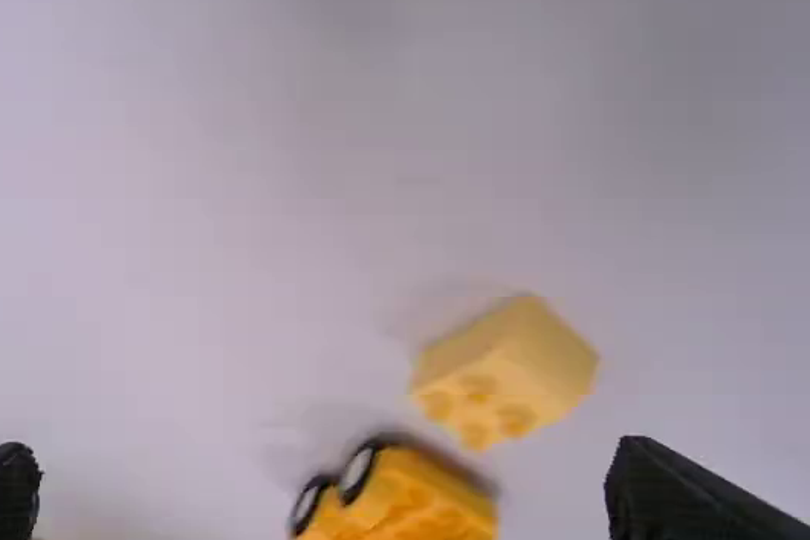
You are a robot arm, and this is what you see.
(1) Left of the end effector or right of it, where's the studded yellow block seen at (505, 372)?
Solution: Right!
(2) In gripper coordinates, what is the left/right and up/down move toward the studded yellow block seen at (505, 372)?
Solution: It's 4.8 centimeters right and 2.6 centimeters down in the gripper's frame.
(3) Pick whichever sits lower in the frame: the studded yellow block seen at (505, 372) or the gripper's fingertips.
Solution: The gripper's fingertips are lower in the frame.
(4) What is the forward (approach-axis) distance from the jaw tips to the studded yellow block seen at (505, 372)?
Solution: 6.1 centimeters ahead.
